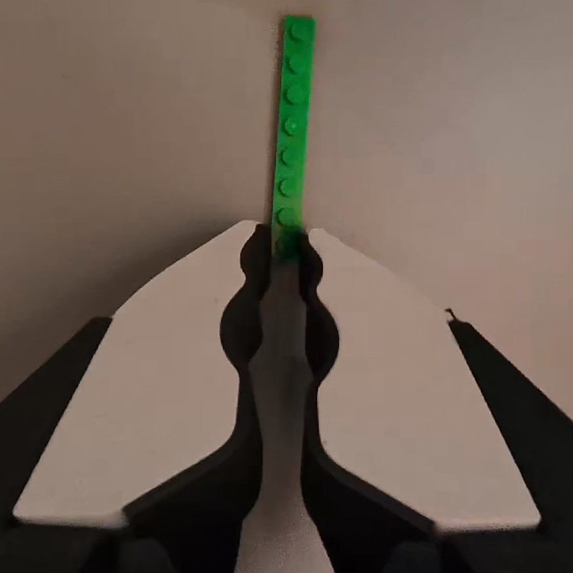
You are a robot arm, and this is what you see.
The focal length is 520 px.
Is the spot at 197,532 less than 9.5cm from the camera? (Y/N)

Y

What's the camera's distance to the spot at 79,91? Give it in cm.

13.5

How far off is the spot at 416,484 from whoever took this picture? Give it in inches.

2.7

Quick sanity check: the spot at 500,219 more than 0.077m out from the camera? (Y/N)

Y

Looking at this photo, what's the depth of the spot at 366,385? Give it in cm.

8.2

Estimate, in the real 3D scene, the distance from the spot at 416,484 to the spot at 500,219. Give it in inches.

4.2

